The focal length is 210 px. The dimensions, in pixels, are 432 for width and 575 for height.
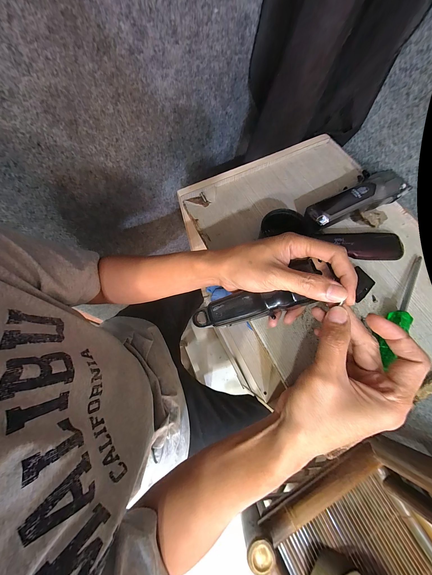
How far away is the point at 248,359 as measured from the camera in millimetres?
515

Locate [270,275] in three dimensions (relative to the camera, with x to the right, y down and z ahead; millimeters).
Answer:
(54, -12, 205)

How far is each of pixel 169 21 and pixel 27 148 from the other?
250 mm

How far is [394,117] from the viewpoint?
1.032ft

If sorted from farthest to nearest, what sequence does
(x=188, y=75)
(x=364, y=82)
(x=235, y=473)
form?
(x=188, y=75), (x=364, y=82), (x=235, y=473)

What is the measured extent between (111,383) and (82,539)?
17.1 cm

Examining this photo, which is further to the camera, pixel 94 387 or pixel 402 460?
pixel 402 460

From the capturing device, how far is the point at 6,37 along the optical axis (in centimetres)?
21.6

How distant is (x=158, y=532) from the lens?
259mm

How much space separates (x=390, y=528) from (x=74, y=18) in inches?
49.21

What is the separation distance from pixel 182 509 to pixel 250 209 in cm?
41.1

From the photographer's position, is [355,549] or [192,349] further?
[192,349]

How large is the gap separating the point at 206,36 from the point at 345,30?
0.179m

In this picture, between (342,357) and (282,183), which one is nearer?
(342,357)

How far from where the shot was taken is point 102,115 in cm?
30.9

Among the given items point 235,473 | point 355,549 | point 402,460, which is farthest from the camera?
point 355,549

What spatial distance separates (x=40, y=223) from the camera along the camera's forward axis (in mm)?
395

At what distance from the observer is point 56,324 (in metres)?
0.269

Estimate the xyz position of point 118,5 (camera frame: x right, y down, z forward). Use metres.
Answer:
(-0.108, -0.312, 0.232)

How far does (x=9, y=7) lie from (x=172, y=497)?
563mm

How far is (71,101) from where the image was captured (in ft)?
0.915

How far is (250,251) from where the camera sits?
21.8cm

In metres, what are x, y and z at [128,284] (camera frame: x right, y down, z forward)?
(-0.139, -0.005, 0.333)
